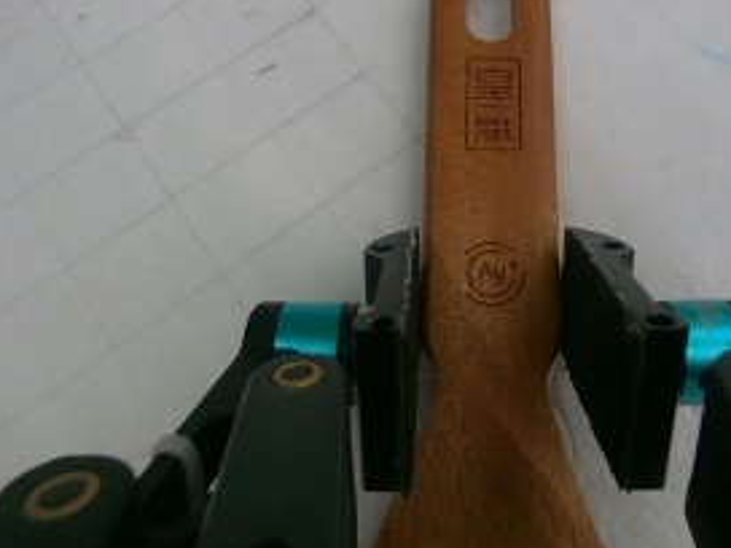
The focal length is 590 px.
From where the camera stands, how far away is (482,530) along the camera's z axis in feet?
0.264

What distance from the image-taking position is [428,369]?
0.090 m

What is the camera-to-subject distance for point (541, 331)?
0.085 m

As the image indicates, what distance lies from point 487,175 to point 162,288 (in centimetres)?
6.6

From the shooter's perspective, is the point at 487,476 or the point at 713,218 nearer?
the point at 487,476

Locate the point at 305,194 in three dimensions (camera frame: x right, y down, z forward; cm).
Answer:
(-1.2, -1.6, 11.9)

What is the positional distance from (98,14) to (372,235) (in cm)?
8.1

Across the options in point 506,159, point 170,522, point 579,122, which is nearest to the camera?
point 170,522

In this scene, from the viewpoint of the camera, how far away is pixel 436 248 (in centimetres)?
9.0

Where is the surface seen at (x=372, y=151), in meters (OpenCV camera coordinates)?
(0.002, -0.025, 0.120)

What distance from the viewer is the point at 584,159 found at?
0.114m

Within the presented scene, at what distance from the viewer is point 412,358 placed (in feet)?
0.251

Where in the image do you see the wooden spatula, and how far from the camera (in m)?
(493,269), 0.087 m

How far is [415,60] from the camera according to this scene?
12.3 centimetres

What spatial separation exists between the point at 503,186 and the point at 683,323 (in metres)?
0.037

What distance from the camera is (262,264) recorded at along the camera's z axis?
117 millimetres

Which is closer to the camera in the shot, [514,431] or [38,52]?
[514,431]
